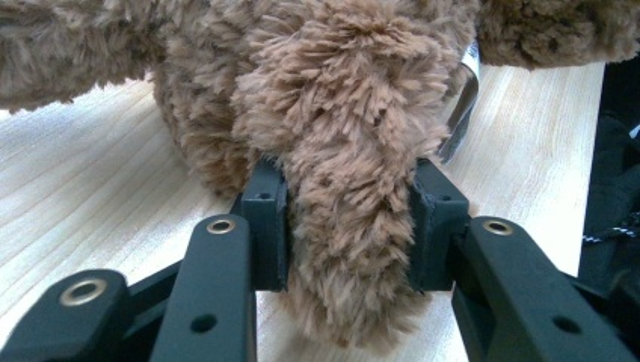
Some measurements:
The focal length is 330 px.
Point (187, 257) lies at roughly 62mm from the camera.
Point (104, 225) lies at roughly 135mm from the camera.
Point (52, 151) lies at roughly 150mm from the camera.
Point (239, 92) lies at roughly 89mm from the camera.
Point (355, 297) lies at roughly 81mm from the camera.
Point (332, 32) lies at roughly 78mm from the camera.
